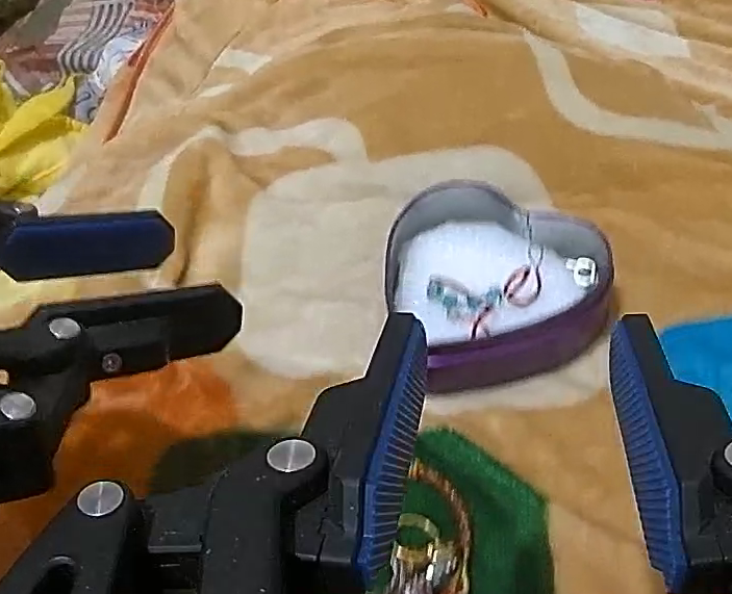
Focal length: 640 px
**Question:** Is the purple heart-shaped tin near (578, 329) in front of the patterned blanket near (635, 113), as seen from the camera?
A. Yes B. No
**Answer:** A.

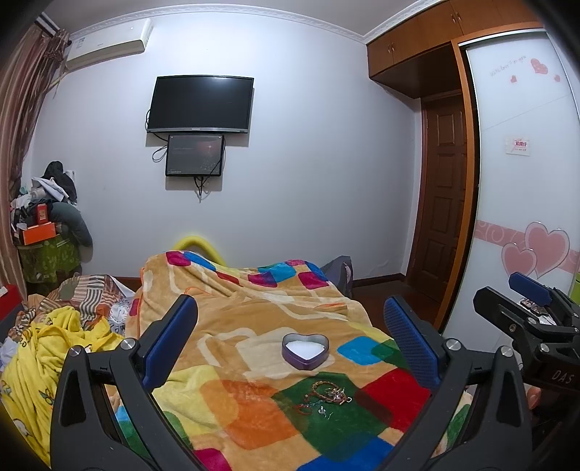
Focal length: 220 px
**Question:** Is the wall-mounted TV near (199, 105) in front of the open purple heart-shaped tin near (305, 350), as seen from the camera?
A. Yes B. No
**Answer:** B.

